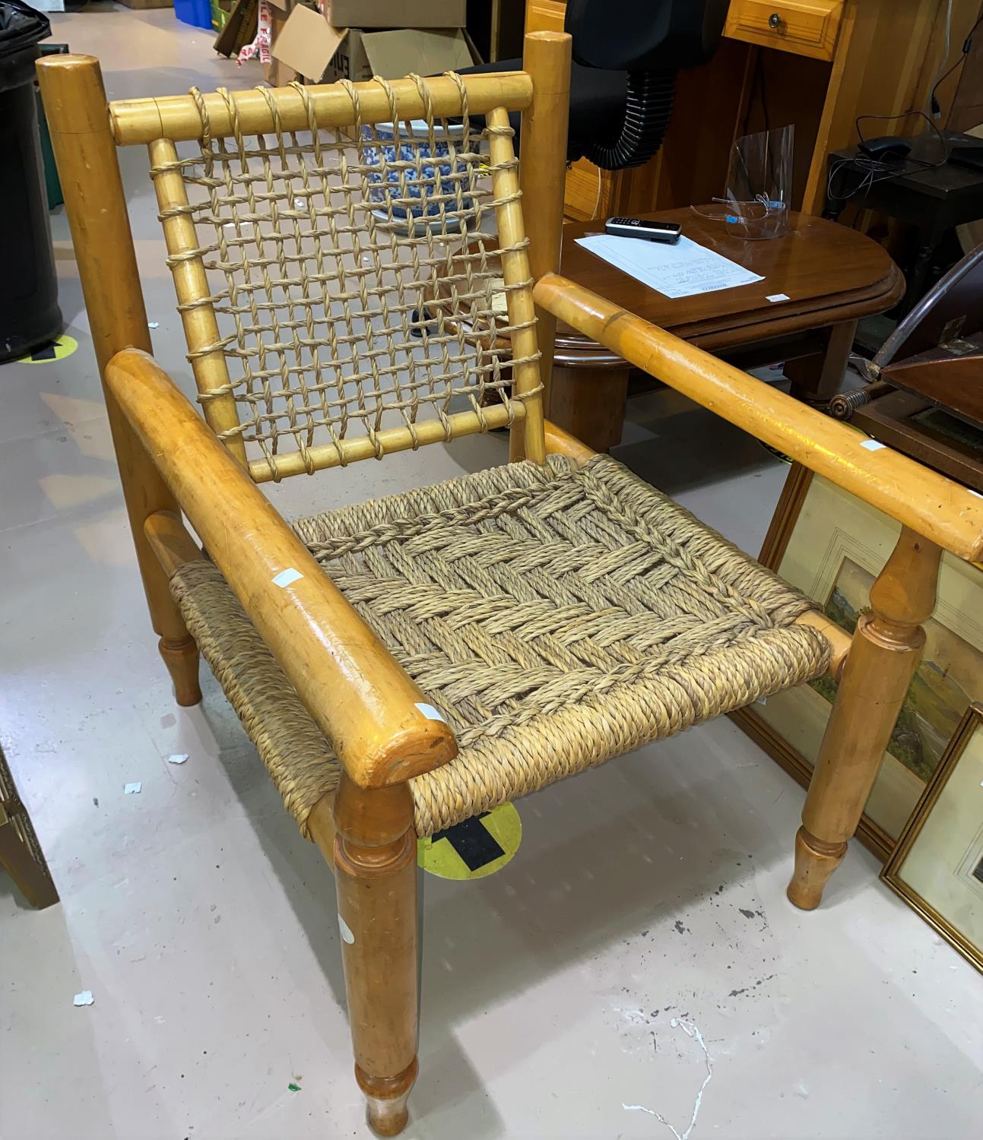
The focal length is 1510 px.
Is it the woven rope seat or the cardboard box at [369, 50] that's closer to the camera?
The woven rope seat
i need the depth for point [466, 502]
150 centimetres
How far does point [148, 741] lie from the point of view of this shot?
162 centimetres
Taking depth into account, what's the distance between the cardboard box at [369, 50] and point [466, 502]?
190 centimetres
